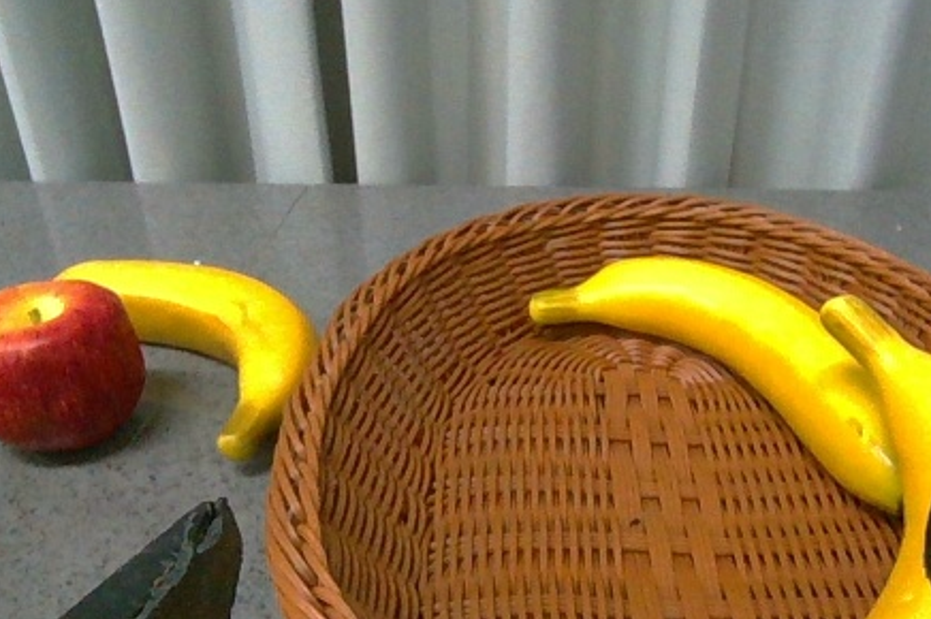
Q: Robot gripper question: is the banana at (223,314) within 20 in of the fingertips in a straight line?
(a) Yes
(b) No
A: a
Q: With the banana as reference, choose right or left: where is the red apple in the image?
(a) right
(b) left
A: b
